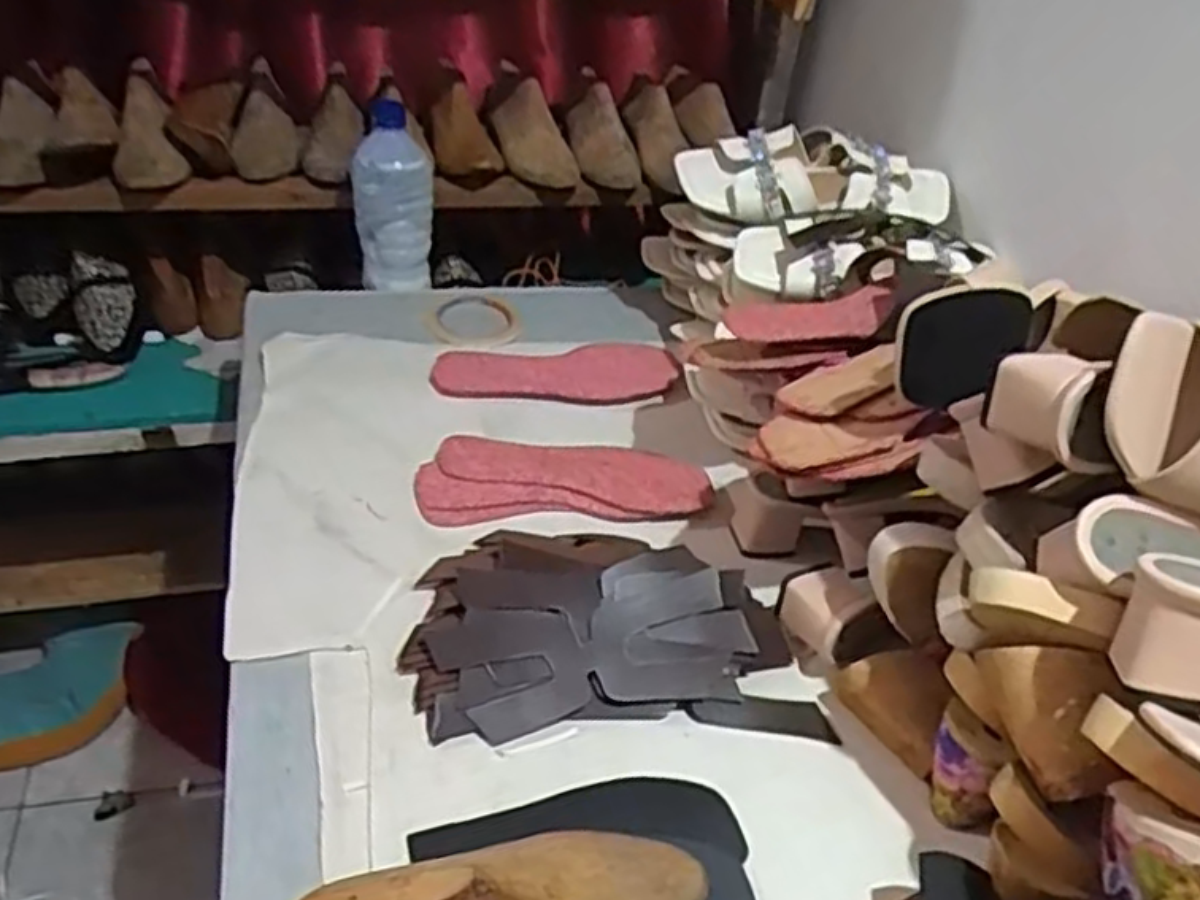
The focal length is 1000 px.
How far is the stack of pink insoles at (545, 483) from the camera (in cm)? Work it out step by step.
Endpoints: (412, 485), (713, 485)
Real span ≈ 26.3 cm
Span in pixels = 713 - 412 = 301 px
Depth = focal length × real span / span in pixels = 1000 × 26.3 / 301 = 87.4 cm
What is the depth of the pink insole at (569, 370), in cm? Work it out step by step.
Endpoints: (430, 373), (680, 373)
Real span ≈ 24.9 cm
Span in pixels = 680 - 430 = 250 px
Depth = focal length × real span / span in pixels = 1000 × 24.9 / 250 = 99.6 cm
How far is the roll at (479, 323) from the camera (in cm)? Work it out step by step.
Endpoints: (429, 317), (517, 322)
Real span ≈ 9.4 cm
Span in pixels = √((517 - 429)² + (322 - 317)²) = 88 px
Depth = focal length × real span / span in pixels = 1000 × 9.4 / 88 = 106.8 cm
